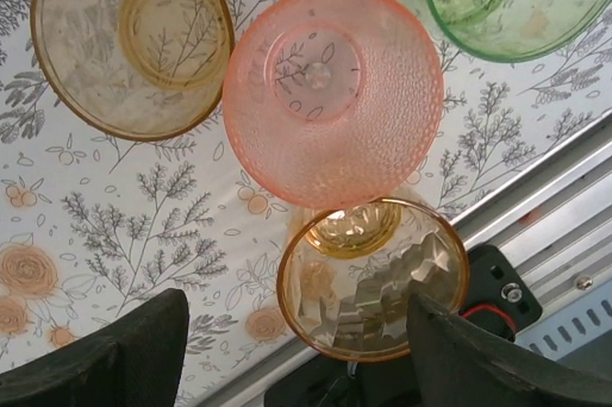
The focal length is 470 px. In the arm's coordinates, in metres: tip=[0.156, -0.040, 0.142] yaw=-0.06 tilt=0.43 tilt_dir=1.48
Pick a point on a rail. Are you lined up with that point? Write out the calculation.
Rail: at (581, 224)
Spot straight below the gripper: (295, 240)
Gap right in the picture ≈ 0.181 m
Gap up in the picture ≈ -0.036 m (measured parallel to the ground, though from here the point appears above the landing spot)
Picture right, in the arm's axes = (cos(yaw), sin(yaw)) = (cos(-0.06), sin(-0.06)) = (0.998, -0.060)
Picture up, in the arm's axes = (-sin(yaw), cos(yaw)) = (0.060, 0.998)
Move = gap right × picture right + gap up × picture up = 0.181 × (0.998, -0.060) + (-0.036) × (0.060, 0.998) = (0.178, -0.047) m
Target = tip + move = (0.156, -0.040) + (0.178, -0.047) = (0.334, -0.087) m
Distance to move = √(0.178² + (-0.047)²) = 0.184 m
Lined up (within 0.02 m)? 0.184 ≥ 0.02, so no
